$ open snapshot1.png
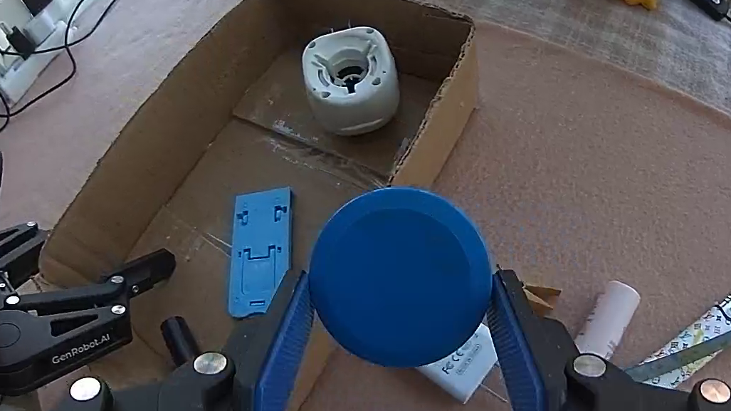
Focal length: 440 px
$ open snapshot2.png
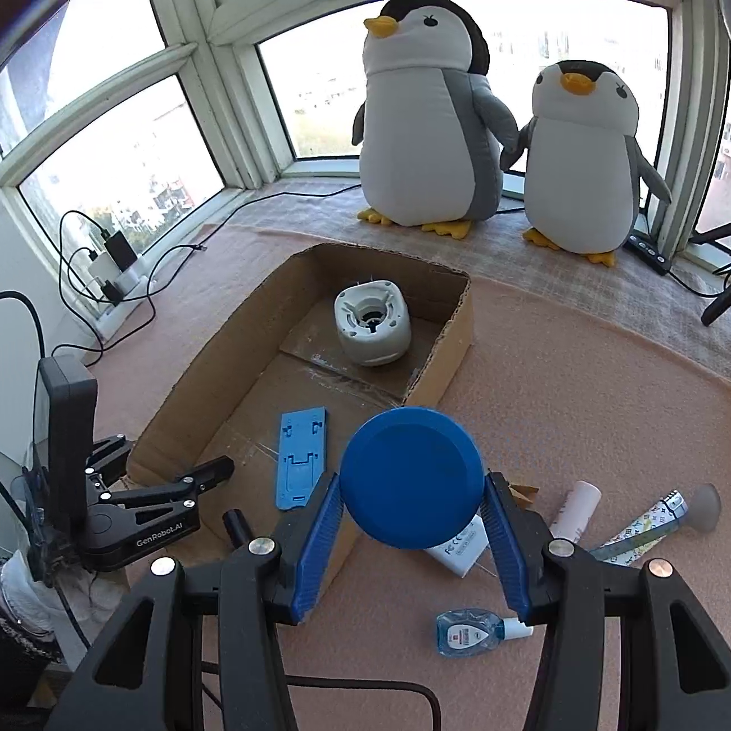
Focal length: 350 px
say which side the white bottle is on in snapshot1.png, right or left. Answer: Right.
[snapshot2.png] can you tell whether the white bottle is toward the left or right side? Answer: Right.
